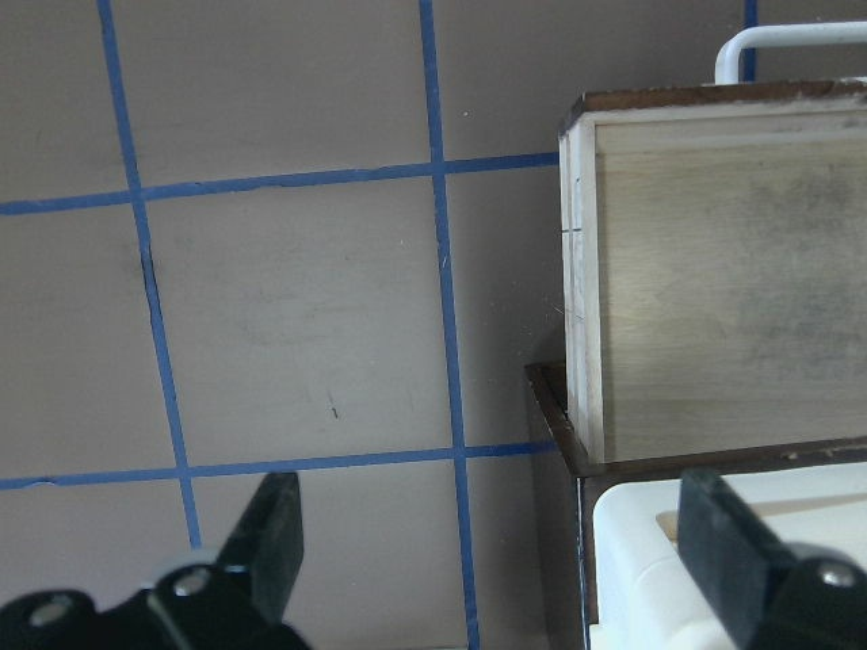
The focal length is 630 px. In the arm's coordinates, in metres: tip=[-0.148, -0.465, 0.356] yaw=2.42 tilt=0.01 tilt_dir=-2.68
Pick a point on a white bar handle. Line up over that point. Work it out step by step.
White bar handle: at (820, 33)
Spot straight below the gripper: (466, 285)
Error right in the image ≈ 0.190 m
Error up in the image ≈ 0.154 m
Image right, in the arm's axes = (cos(yaw), sin(yaw)) = (cos(2.42), sin(2.42)) = (-0.751, 0.661)
Image up, in the arm's axes = (-sin(yaw), cos(yaw)) = (-0.661, -0.751)
Move = error right * image right + error up * image up = 0.190 * (-0.751, 0.661) + 0.154 * (-0.661, -0.751) = (-0.244, 0.010) m
New position = tip + move = (-0.148, -0.465) + (-0.244, 0.010) = (-0.392, -0.455) m
Distance to move = sqrt((-0.244)^2 + 0.010^2) = 0.244 m
Lined up before moving (within 0.02 m)? 0.244 >= 0.02, so no
